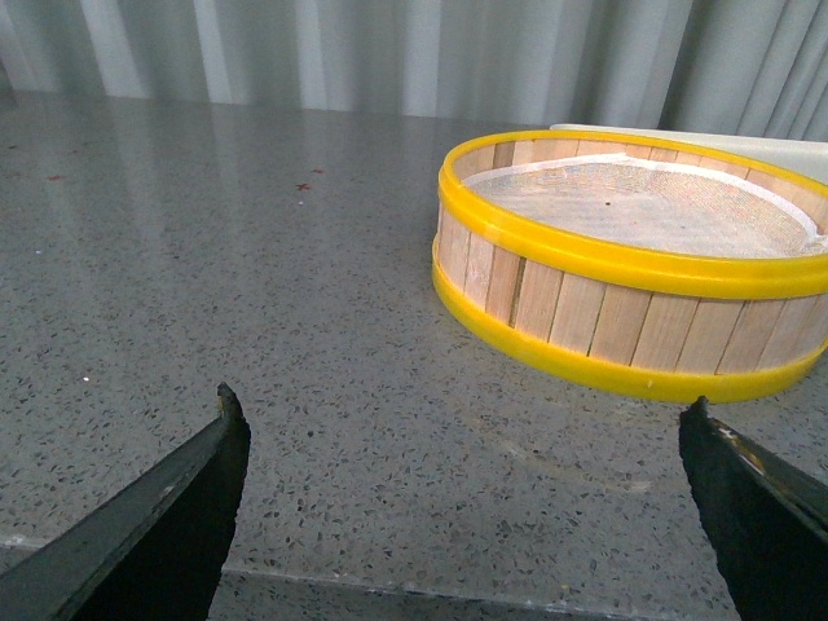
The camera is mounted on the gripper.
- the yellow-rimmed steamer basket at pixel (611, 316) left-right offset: right: 0.073 m
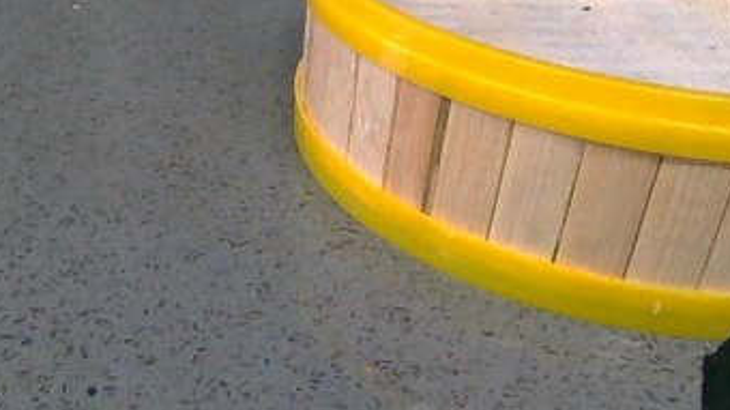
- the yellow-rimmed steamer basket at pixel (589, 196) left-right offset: right: 0.073 m
